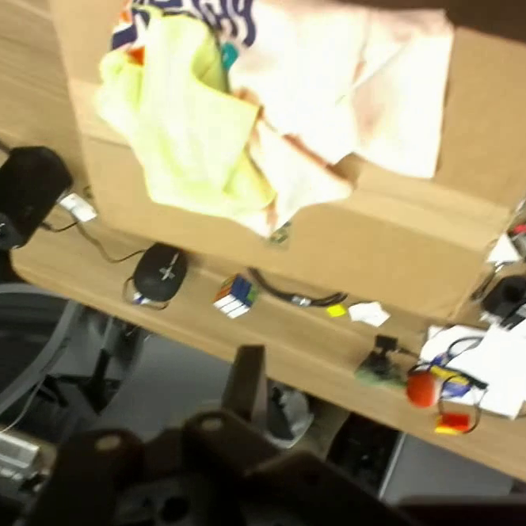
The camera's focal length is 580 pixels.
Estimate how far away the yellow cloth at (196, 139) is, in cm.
50.4
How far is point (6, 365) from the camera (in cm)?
189.1
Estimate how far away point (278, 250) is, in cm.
70.0
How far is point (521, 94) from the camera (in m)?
0.467
